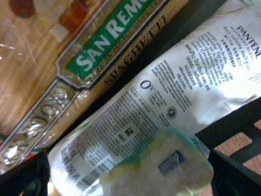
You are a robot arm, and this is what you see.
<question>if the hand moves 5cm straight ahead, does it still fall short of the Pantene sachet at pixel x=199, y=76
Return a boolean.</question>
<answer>False</answer>
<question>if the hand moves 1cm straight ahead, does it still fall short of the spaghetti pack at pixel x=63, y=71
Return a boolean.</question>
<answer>True</answer>
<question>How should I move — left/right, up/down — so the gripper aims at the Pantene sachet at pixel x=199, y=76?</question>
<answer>Right: 4.1cm; up: 3.9cm</answer>
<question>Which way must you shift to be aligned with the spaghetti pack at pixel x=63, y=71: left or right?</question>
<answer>Left</answer>
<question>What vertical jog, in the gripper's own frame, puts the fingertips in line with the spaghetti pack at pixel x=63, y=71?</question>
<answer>Up: 4.4cm</answer>
